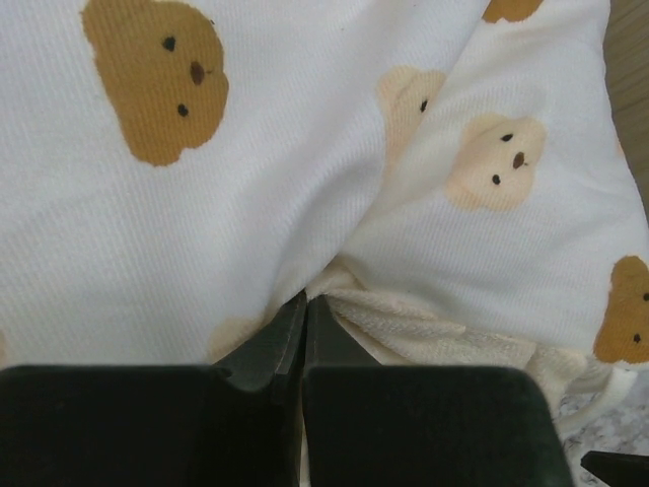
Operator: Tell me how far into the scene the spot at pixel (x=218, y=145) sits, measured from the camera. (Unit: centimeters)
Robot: About 12.2 centimeters
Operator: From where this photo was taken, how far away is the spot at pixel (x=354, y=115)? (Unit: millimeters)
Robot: About 127 millimeters
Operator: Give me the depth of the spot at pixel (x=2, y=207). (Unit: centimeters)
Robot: About 10.0 centimeters
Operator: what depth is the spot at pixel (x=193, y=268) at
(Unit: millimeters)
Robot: About 114 millimeters
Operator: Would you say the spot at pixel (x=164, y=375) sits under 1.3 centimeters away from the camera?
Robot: Nope
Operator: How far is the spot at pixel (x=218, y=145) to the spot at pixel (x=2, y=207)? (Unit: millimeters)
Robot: About 58 millimeters
